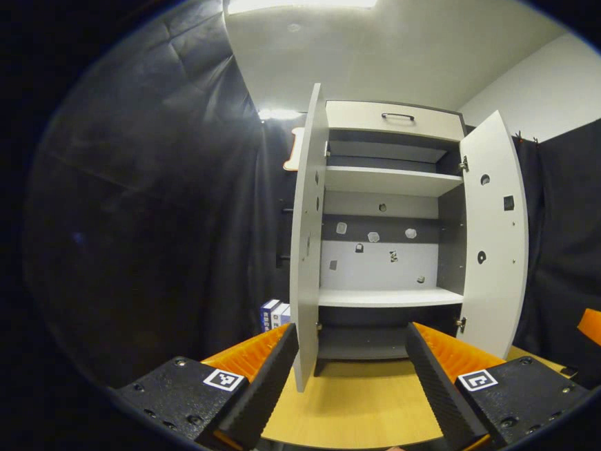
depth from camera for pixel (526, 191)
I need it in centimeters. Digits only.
59.6
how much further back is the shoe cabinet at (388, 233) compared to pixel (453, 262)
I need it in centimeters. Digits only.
18.9
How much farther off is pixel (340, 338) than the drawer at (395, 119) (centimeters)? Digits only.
10.4
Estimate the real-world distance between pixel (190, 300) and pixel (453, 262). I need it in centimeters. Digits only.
99.7
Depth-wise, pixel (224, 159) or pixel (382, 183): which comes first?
pixel (382, 183)
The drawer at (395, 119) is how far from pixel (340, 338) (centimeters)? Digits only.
87.3
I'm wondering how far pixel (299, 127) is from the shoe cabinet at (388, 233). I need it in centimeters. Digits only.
79.7
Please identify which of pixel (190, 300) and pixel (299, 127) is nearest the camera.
pixel (190, 300)
